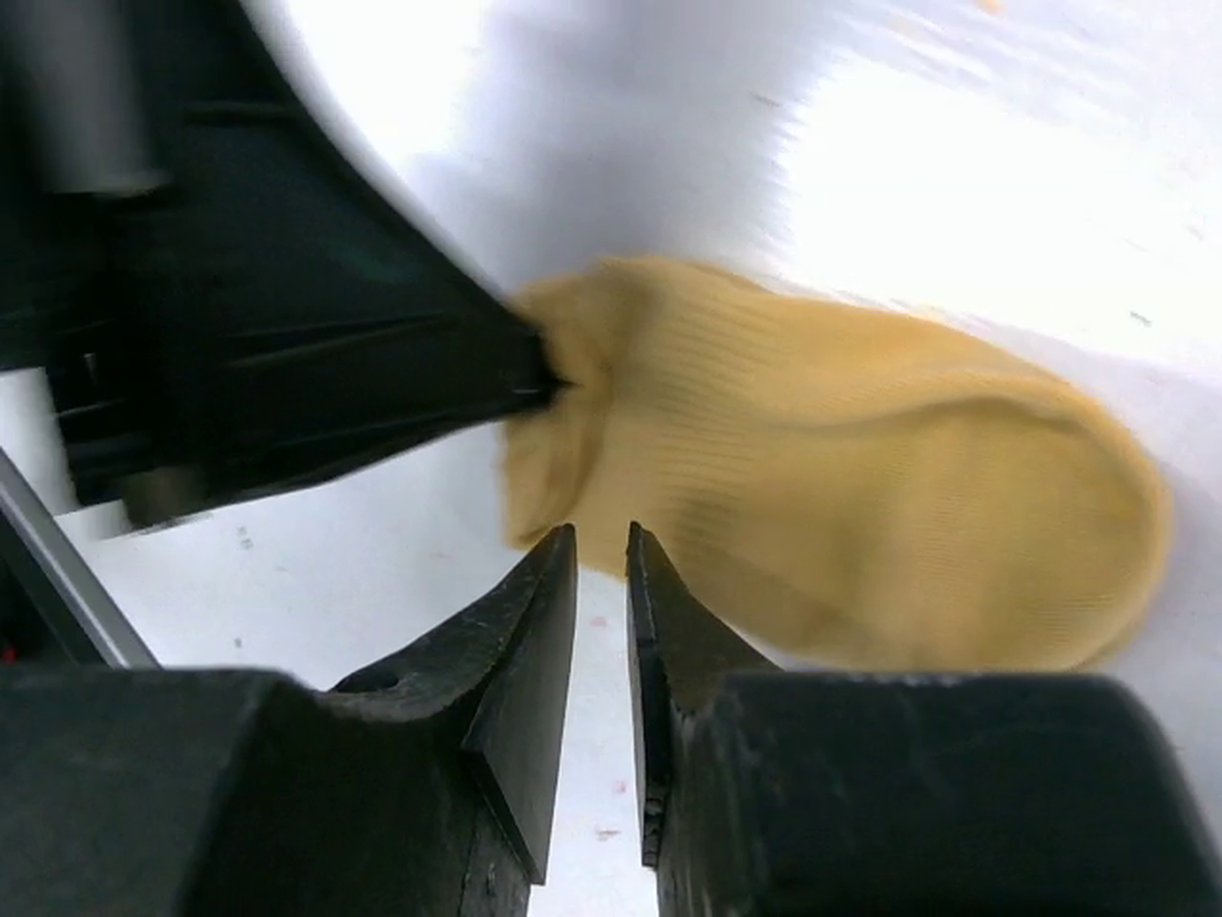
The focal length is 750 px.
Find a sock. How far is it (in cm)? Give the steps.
Location: (860, 478)
Opposite edges: (551, 409), (1164, 564)
Size in the image = √((1164 − 551)² + (564 − 409)²) = 632 px
Real size ≈ 12.5 cm
Distance = focal length × real size / size in the image = 750 × 12.5 / 632 = 14.8 cm
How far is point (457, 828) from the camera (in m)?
0.060
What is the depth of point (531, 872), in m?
0.094
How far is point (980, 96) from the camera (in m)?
0.141
